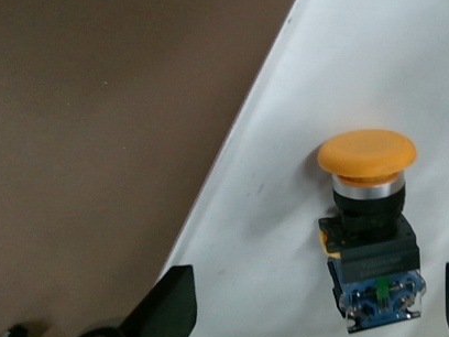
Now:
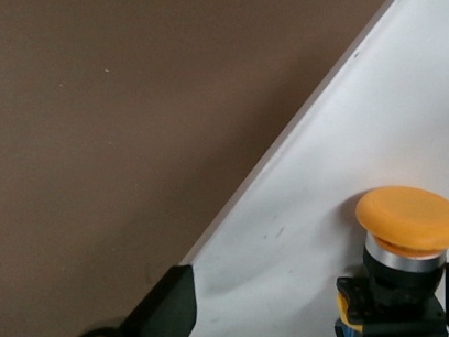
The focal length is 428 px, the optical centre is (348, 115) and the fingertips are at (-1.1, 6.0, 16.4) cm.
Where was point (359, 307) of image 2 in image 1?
[336, 239]
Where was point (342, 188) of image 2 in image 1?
[305, 144]
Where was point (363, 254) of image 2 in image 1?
[333, 196]
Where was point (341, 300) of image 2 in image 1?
[322, 236]
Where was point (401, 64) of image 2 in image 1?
[335, 21]
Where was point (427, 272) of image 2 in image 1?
[388, 196]
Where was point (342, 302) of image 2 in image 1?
[323, 238]
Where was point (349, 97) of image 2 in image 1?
[294, 59]
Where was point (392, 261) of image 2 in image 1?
[356, 194]
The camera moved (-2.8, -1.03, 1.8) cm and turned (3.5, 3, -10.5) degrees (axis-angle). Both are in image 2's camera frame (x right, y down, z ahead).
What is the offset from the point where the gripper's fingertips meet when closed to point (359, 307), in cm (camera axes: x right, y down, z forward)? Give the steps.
Same point in image 1: (336, 239)
Lens distortion: small
With the camera's turn undone = (336, 239) rotated by (-3.5, -3, 10.5) degrees = (288, 262)
Parallax in x = 288 - 359 = -71 px
Pixels from centre = 288 - 348 = -60 px
Depth = (focal length * move right - pixels from centre * move ahead) / parallax = (428 * (-2.8) - (-60) * 1.8) / (-71) = (-1198.4 - (-108)) / (-71) = -1090.4 / (-71) = 15.4 cm
Right of the camera = (x - centre x) * depth / focal length = (359 - 348) * 15.4 / 428 = 0.4 cm
Down from the camera = (y - centre y) * depth / focal length = (307 - 115) * 15.4 / 428 = 6.9 cm
Offset = (right, down, depth) - fingertips = (0.4, 6.9, 15.4) - (-1.1, 6.0, 16.4) = (1.5, 0.9, -1.0) cm
If I closed now, would that point be between the fingertips? yes
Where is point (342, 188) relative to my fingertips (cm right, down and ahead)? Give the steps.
Same point in image 1: (305, 144)
Lens distortion: small
With the camera's turn undone = (305, 144) rotated by (-3.5, -3, 10.5) degrees = (275, 160)
Parallax in x = 275 - 342 = -67 px
Pixels from centre = 275 - 348 = -73 px
Depth = (focal length * move right - pixels from centre * move ahead) / parallax = (428 * (-2.8) - (-73) * 1.8) / (-67) = (-1198.4 - (-131.4)) / (-67) = -1067 / (-67) = 15.9 cm
Right of the camera = (x - centre x) * depth / focal length = (342 - 348) * 15.9 / 428 = -0.2 cm
Down from the camera = (y - centre y) * depth / focal length = (188 - 115) * 15.9 / 428 = 2.7 cm
Offset = (right, down, depth) - fingertips = (-0.2, 2.7, 15.9) - (-1.1, 6.0, 16.4) = (0.9, -3.3, -0.5) cm
If I closed now, would that point be between the fingertips? no
